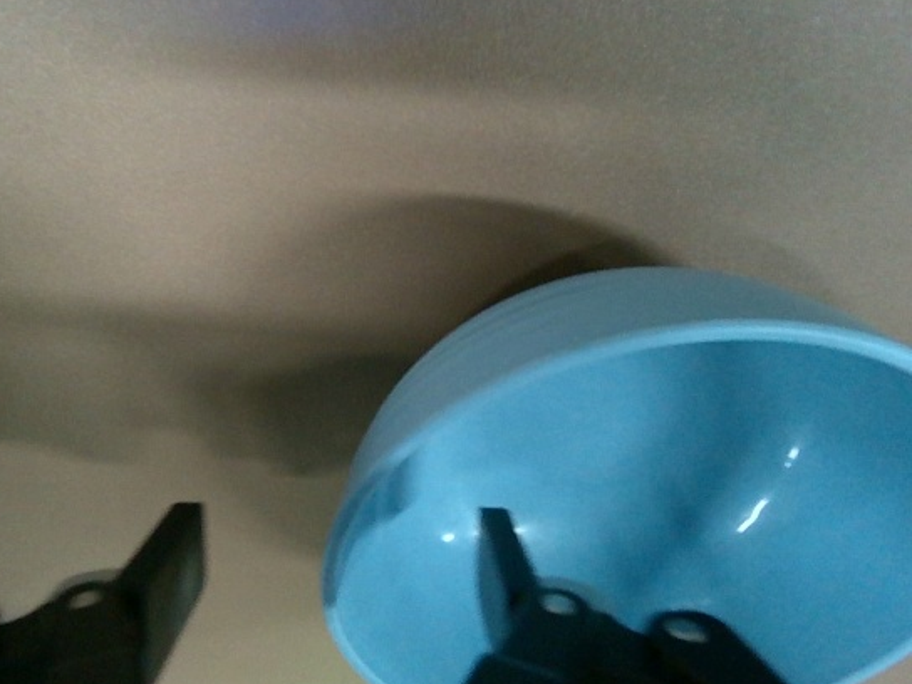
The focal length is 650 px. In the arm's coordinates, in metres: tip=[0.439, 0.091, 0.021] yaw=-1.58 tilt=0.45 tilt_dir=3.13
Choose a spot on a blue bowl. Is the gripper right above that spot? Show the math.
Blue bowl: at (676, 456)
Going straight down, the gripper lands at: (340, 556)
Offset right in the image: about 0.093 m
Offset up in the image: about 0.009 m
Image right, in the arm's axes = (cos(yaw), sin(yaw)) = (cos(-1.58), sin(-1.58)) = (-0.009, -1.000)
Image up, in the arm's axes = (-sin(yaw), cos(yaw)) = (1.000, -0.009)
Move = offset right * image right + offset up * image up = 0.093 * (-0.009, -1.000) + 0.009 * (1.000, -0.009) = (0.008, -0.093) m
Goal = tip + move = (0.439, 0.091) + (0.008, -0.093) = (0.447, -0.002) m
Distance to move = sqrt(0.008^2 + (-0.093)^2) = 0.093 m
Lined up (within 0.02 m)? 0.093 >= 0.02, so no
